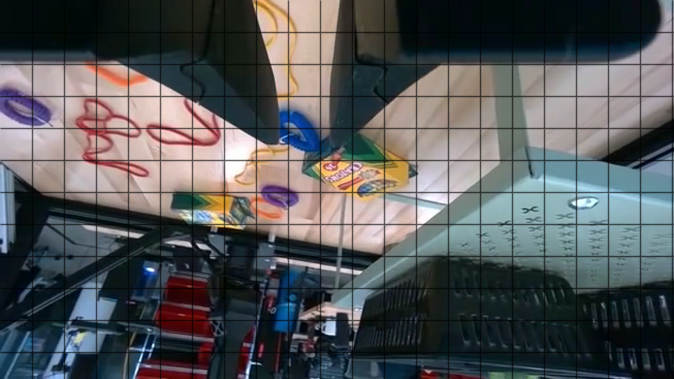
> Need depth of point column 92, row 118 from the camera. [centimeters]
37.4
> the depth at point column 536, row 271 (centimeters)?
20.5
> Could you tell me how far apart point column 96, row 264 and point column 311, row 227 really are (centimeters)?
37.1
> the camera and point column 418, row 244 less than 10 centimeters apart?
No.
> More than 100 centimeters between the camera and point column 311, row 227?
No.
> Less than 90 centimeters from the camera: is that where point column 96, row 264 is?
Yes.
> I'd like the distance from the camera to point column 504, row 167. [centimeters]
12.5
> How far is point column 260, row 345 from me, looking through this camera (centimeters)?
359.9
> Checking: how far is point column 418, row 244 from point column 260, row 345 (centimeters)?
387.9
